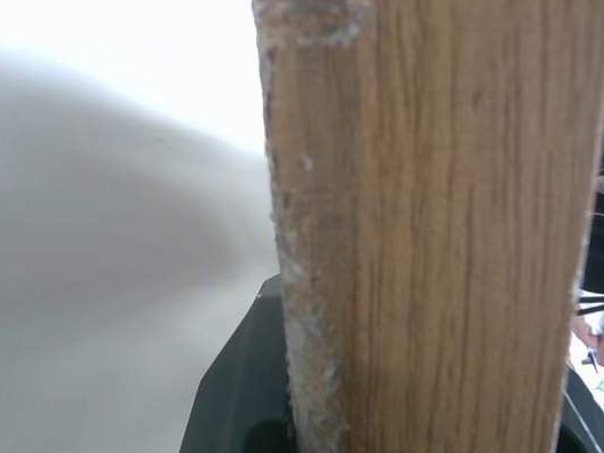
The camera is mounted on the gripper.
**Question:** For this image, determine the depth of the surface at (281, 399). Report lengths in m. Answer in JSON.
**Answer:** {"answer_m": 0.061}

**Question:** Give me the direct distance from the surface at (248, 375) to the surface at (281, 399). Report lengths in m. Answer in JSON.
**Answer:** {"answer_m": 0.006}

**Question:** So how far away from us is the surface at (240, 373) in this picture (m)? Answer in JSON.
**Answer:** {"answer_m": 0.065}

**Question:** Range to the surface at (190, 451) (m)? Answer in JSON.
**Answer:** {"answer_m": 0.057}

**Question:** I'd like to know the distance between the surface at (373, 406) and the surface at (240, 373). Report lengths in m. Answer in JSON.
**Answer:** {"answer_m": 0.020}

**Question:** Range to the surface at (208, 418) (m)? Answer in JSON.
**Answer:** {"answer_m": 0.060}

